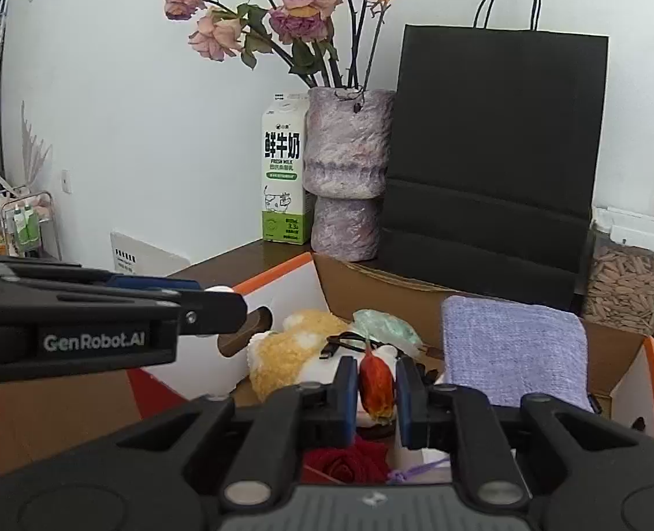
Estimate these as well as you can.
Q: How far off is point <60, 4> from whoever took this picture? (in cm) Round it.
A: 121 cm.
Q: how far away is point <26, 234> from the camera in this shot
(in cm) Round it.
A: 138 cm.
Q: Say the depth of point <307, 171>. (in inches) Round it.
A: 24 in.
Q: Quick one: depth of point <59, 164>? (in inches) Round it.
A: 56 in.
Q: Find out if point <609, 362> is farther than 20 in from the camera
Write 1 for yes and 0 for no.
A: 0
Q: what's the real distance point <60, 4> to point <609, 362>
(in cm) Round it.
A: 194 cm.
